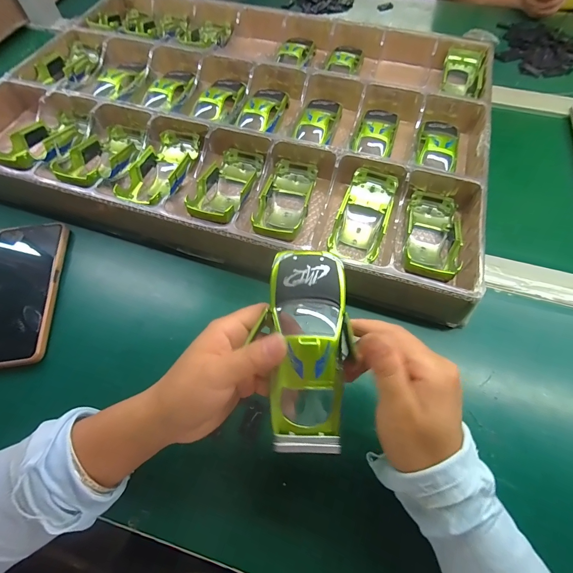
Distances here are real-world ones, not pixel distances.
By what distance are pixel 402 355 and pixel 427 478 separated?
0.070 m

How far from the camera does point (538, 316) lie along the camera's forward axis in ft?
1.059

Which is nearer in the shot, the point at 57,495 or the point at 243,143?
the point at 57,495

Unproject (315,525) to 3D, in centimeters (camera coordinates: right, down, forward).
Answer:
(2.5, 20.5, 27.3)

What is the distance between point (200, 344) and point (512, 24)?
0.808 meters

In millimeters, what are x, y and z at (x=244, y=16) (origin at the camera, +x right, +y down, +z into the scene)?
(-71, -455, 537)

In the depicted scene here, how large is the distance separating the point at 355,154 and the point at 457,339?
232 millimetres

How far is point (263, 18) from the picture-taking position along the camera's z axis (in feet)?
1.788

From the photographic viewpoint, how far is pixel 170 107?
441 millimetres

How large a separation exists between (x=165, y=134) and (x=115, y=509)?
1.332 feet

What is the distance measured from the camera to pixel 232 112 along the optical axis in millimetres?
448

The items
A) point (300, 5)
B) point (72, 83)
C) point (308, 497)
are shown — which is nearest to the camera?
point (308, 497)

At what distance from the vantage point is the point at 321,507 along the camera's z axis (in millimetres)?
278

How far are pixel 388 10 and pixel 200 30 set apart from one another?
0.379 m

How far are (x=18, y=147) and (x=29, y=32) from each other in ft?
1.247

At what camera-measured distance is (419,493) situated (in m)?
0.188

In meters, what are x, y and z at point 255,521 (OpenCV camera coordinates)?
(-0.027, 0.205, 0.278)

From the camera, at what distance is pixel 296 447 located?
0.663 feet

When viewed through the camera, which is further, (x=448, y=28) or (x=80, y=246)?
(x=448, y=28)

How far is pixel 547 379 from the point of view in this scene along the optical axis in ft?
0.985

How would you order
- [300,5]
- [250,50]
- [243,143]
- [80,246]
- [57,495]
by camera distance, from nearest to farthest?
[57,495]
[80,246]
[243,143]
[250,50]
[300,5]

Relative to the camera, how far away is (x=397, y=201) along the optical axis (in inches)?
14.00
